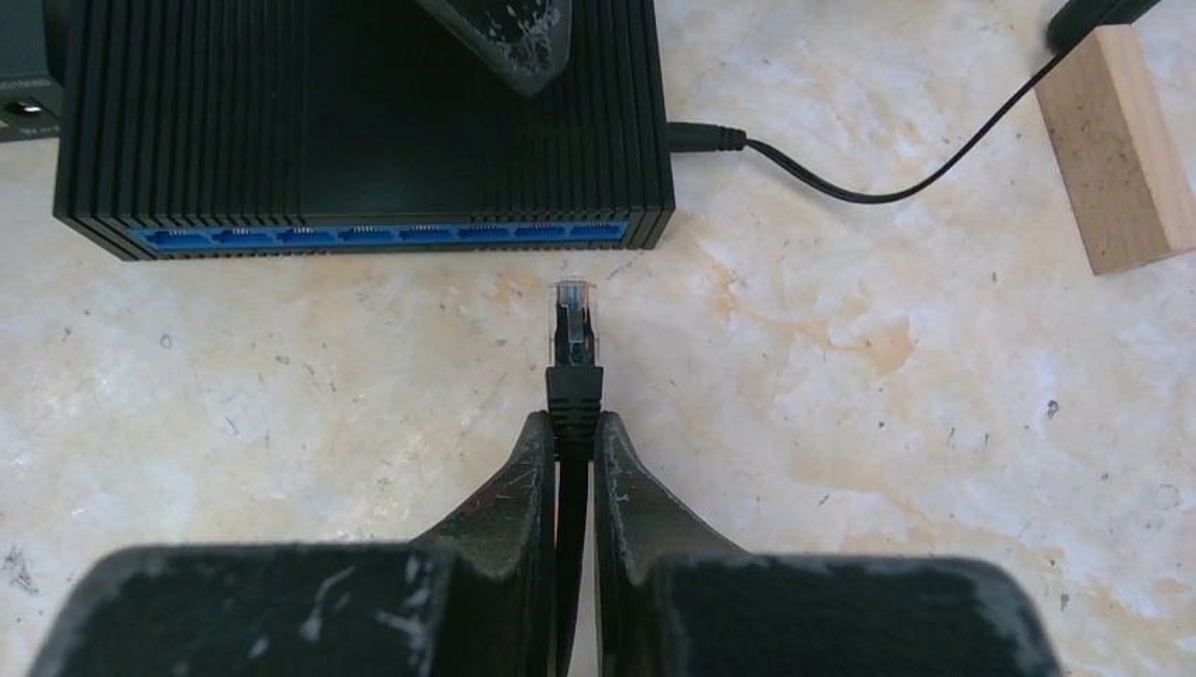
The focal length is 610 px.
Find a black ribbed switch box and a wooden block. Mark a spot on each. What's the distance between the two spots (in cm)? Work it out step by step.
Black ribbed switch box: pixel (288, 126), depth ≈ 14.3 cm
Wooden block: pixel (1097, 99), depth ≈ 19.1 cm
Difference in the image plane ≈ 23.3 cm
Depth difference = 19.1 − 14.3 = 4.8 cm
Total distance = √(difference in the image plane² + depth difference²) = √(23.3² + 4.8²) = 23.8 cm
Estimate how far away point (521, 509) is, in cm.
8.8
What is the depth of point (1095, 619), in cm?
17.6
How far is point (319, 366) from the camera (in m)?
0.158
